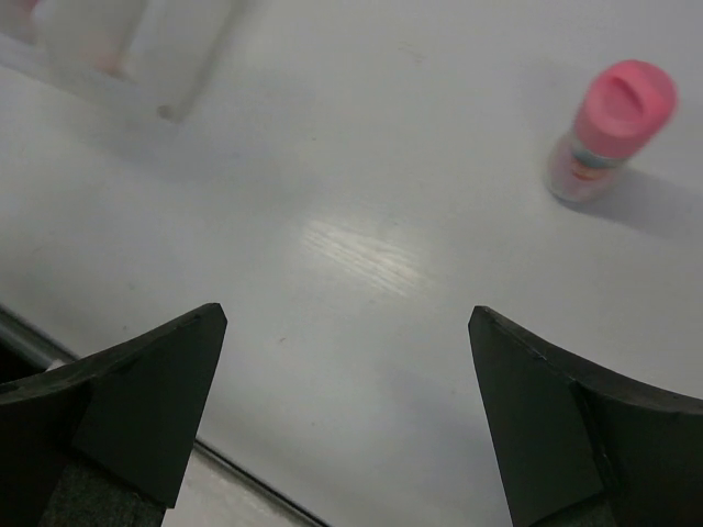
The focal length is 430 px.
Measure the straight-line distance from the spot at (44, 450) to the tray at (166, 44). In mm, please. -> 396 millimeters
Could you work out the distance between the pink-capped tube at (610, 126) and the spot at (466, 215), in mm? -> 140 millimeters
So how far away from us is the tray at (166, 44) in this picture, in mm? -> 375 millimeters
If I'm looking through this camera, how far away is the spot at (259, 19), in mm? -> 423 millimeters
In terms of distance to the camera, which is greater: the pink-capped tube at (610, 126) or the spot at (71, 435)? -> The pink-capped tube at (610, 126)
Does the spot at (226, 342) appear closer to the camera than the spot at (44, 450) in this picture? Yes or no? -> No
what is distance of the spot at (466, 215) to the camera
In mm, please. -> 346 millimeters
